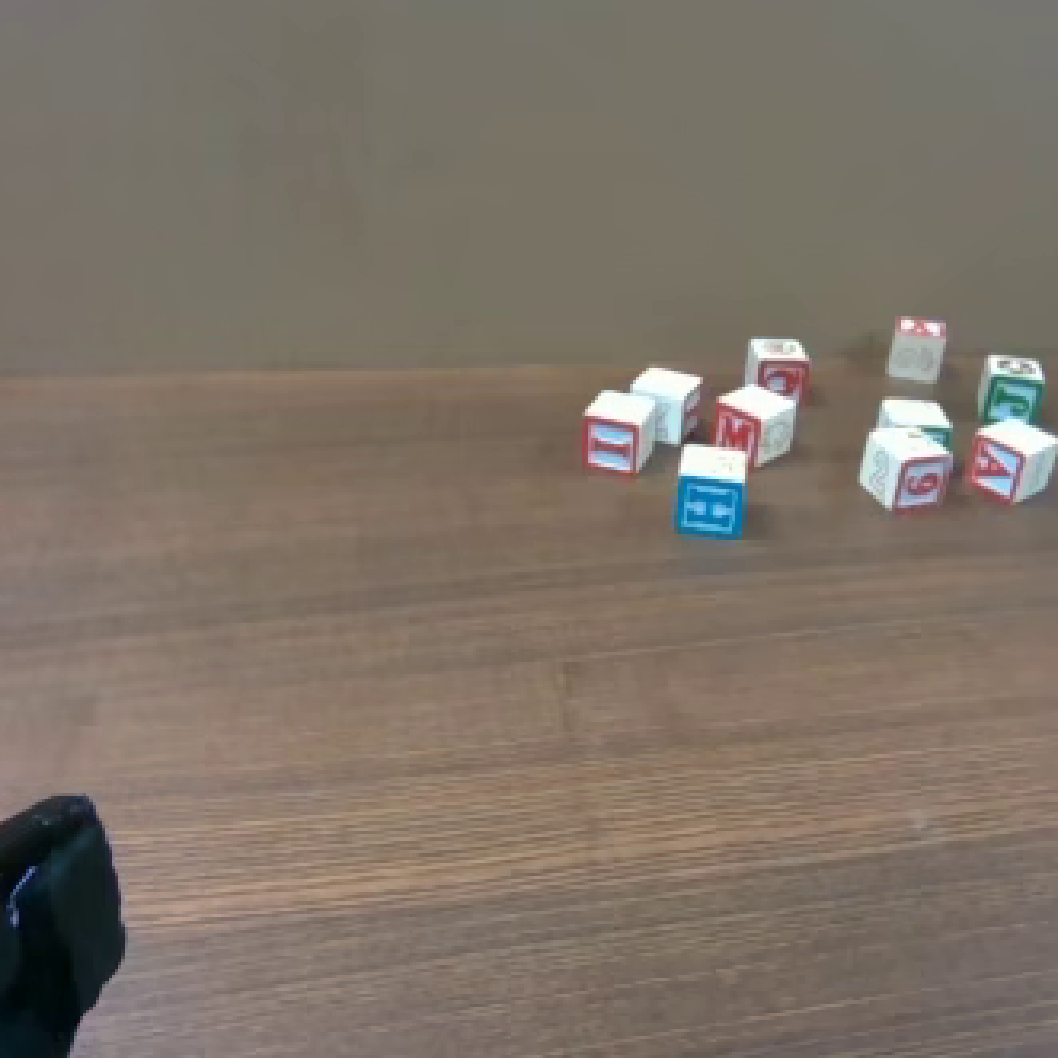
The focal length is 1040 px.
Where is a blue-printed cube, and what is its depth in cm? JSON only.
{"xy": [711, 465], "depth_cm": 46.8}
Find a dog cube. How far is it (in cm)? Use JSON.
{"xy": [1014, 449], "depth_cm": 50.5}
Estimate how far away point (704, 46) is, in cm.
55.7
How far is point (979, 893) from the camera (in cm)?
30.8
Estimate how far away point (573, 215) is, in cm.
59.2
